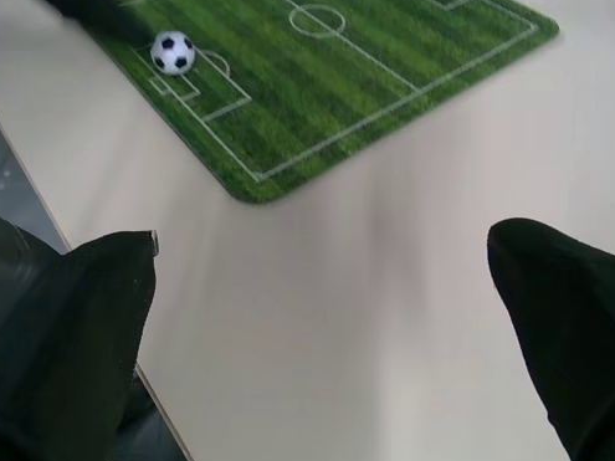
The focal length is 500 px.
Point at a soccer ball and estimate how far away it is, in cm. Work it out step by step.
Location: (172, 49)
Edges: (150, 53), (194, 53)
Apparent size = 194 − 150 = 44 px
Physical size ≈ 2.3 cm
Depth = focal length × physical size ÷ apparent size = 500 × 2.3 ÷ 44 = 26.1 cm
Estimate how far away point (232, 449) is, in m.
0.155
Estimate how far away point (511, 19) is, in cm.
31.0
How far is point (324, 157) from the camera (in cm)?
23.1
